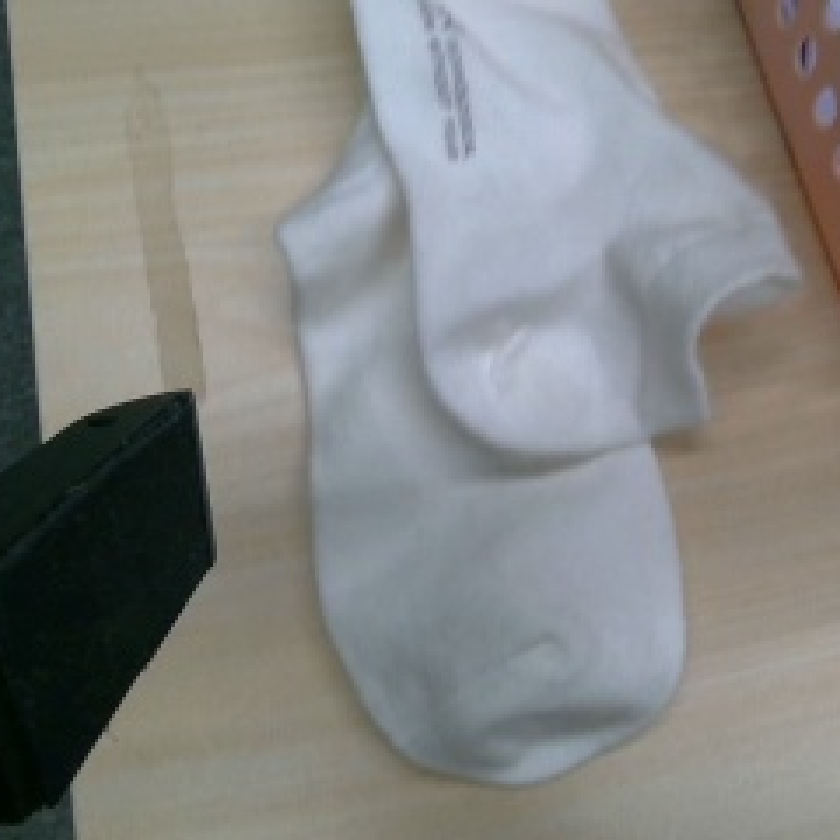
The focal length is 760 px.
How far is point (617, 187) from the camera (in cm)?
20.2
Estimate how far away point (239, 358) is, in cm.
17.9
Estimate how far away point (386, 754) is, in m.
0.16
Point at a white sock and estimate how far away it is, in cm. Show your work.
Location: (593, 232)
Endpoints: (413, 238), (733, 175)
Size in the image = √((733 − 413)² + (238 − 175)²) = 326 px
Real size ≈ 8.4 cm
Depth = focal length × real size ÷ size in the image = 760 × 8.4 ÷ 326 = 19.6 cm
